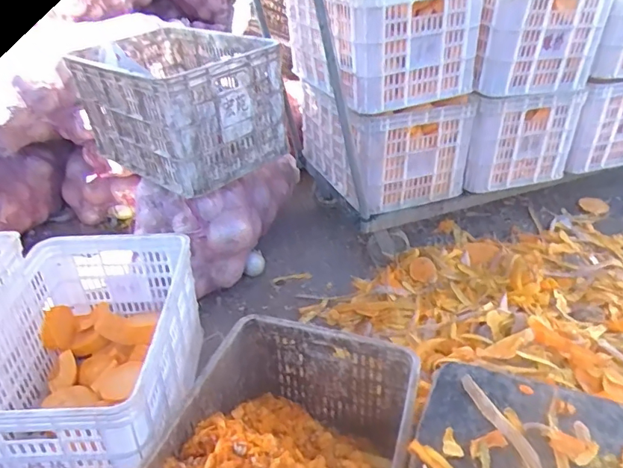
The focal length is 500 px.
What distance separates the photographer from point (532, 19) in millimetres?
1220

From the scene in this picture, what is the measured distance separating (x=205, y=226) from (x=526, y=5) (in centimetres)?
94.0

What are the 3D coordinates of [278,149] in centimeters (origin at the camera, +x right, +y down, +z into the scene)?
(-8.8, -22.3, 133.0)

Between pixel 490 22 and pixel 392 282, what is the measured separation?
2.367ft

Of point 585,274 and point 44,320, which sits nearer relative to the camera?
point 44,320

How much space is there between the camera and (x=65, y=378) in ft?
3.594

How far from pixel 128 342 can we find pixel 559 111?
4.211 feet

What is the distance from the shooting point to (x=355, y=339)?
0.928 metres

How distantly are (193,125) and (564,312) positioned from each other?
1.011m

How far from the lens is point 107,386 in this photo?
1102 millimetres

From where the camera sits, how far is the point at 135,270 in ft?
3.994

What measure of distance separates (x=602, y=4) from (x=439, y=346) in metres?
0.951

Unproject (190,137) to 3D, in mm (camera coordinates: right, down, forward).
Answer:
(-284, -226, 1172)

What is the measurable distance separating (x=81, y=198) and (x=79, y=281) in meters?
0.548

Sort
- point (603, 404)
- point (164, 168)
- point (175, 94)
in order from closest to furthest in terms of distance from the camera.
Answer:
point (603, 404), point (175, 94), point (164, 168)

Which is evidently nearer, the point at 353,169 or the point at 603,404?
the point at 603,404

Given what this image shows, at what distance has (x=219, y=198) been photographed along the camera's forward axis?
1.229 m

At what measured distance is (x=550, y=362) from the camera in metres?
1.027

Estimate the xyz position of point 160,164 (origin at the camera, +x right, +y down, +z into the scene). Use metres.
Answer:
(-0.357, -0.165, 1.187)

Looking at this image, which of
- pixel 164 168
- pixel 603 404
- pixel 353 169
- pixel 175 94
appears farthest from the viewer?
pixel 353 169

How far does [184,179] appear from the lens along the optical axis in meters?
1.174

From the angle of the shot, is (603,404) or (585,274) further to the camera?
(585,274)

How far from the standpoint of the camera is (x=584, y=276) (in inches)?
54.63
